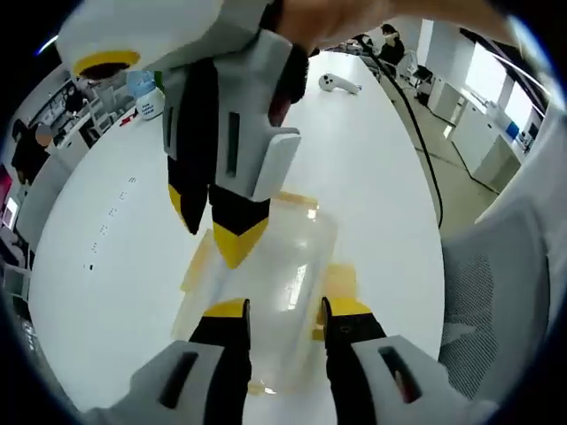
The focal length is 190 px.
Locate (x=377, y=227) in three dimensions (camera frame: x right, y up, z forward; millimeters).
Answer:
(128, -21, 243)

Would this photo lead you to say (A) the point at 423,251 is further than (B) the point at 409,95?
No

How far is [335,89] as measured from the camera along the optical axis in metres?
0.512

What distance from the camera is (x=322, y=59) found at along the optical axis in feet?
2.719

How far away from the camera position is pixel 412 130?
187.3 centimetres

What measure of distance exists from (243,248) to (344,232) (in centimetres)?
16.7

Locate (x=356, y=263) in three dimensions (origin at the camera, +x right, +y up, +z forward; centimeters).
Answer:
(8.6, -6.4, 21.6)

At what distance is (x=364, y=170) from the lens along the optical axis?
30.2 centimetres

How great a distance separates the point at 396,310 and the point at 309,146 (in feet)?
0.997

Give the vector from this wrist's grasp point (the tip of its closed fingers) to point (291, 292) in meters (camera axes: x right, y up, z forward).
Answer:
(0.007, -0.041, 0.075)

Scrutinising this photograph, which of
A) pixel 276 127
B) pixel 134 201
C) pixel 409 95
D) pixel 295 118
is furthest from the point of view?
pixel 409 95

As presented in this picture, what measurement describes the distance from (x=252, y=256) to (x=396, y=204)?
230mm

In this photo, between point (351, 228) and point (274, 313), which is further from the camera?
point (351, 228)

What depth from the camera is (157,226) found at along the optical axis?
24.2 centimetres

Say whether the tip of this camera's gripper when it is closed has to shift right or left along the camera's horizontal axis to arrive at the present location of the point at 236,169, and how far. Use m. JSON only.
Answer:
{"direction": "left", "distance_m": 0.018}

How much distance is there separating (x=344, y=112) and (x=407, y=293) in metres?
0.426

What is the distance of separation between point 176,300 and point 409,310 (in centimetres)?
29.6

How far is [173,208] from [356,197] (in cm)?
28.8

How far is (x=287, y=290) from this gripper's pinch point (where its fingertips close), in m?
0.085

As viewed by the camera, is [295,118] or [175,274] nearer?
[175,274]

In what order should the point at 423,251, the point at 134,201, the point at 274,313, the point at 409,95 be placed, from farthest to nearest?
the point at 409,95 > the point at 134,201 > the point at 423,251 > the point at 274,313

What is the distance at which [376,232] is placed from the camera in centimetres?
23.9

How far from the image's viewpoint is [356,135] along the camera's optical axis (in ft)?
1.187

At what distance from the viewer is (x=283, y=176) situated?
8.3 cm

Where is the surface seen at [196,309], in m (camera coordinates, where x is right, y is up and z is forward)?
(-0.108, -0.115, 0.182)

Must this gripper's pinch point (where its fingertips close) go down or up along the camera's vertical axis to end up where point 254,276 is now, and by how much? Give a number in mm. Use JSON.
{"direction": "down", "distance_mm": 25}

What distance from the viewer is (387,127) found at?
391mm
